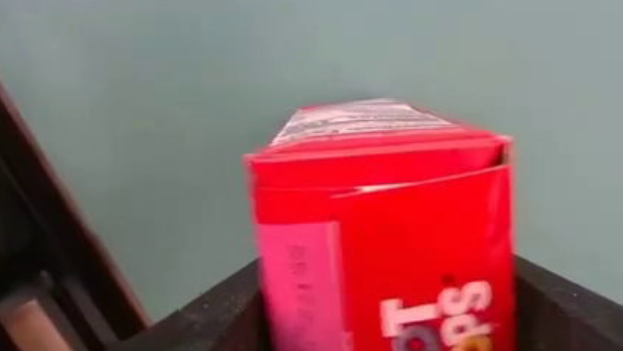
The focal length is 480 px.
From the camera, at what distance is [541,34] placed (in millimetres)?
184

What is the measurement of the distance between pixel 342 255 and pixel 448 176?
0.02 metres

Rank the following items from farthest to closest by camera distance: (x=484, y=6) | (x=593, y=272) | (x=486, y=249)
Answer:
1. (x=593, y=272)
2. (x=484, y=6)
3. (x=486, y=249)

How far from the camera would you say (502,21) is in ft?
0.60

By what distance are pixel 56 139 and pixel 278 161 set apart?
153mm

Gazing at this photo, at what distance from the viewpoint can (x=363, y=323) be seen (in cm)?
7.4

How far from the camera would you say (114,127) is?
19.2cm

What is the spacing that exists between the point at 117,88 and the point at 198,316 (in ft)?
0.46

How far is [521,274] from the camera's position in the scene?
87mm

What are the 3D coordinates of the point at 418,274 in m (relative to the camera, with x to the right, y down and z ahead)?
(0.017, 0.015, 0.072)

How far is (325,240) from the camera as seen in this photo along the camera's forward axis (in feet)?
0.24

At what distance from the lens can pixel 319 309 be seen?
7.5cm

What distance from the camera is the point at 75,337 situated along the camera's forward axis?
7.59 inches

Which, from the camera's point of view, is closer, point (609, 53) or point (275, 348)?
point (275, 348)

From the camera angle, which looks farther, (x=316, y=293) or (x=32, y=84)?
(x=32, y=84)

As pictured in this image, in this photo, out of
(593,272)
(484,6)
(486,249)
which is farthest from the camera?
(593,272)

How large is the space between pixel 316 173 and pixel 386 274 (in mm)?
19

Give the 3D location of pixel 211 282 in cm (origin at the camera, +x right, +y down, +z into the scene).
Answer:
(-4.2, 4.6, 20.4)

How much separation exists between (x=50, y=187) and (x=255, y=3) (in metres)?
0.11

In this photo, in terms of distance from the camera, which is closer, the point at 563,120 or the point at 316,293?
the point at 316,293

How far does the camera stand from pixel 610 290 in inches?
8.08

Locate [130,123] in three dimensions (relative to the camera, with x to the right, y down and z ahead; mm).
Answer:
(-70, -20, 191)

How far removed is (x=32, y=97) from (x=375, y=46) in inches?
5.24
